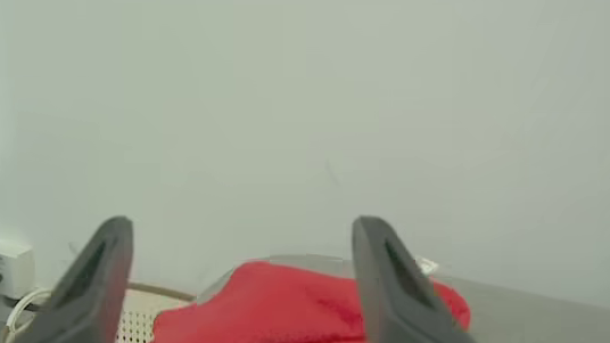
<question>Is the gap between the camera and the spot at <536, 231> smaller than 30 centimetres?
(A) No
(B) Yes</question>
<answer>(A) No</answer>
<question>how far apart the spot at <79, 79> and the spot at <219, 21>
(A) 24.9 centimetres
(B) 12.4 centimetres
(C) 50.0 centimetres</question>
<answer>(A) 24.9 centimetres</answer>
<question>In the actual world, the spot at <112, 66> is how far from the spot at <0, 95>?
(A) 47.7 centimetres
(B) 98.8 centimetres
(C) 204.3 centimetres
(D) 23.1 centimetres</question>
<answer>(D) 23.1 centimetres</answer>
<question>How far would I have to move to get from the spot at <49, 194> to the spot at <481, 189> in a straight line?
(A) 101.8 centimetres
(B) 42.5 centimetres
(C) 65.8 centimetres
(D) 157.5 centimetres</question>
<answer>(C) 65.8 centimetres</answer>
<question>Say the depth of the spot at <112, 66>.
(A) 43.6 centimetres
(B) 78.1 centimetres</question>
<answer>(B) 78.1 centimetres</answer>
<question>I want the one farther from the camera, the spot at <49, 194> or the spot at <481, 189>.
(A) the spot at <481, 189>
(B) the spot at <49, 194></question>
<answer>(B) the spot at <49, 194></answer>
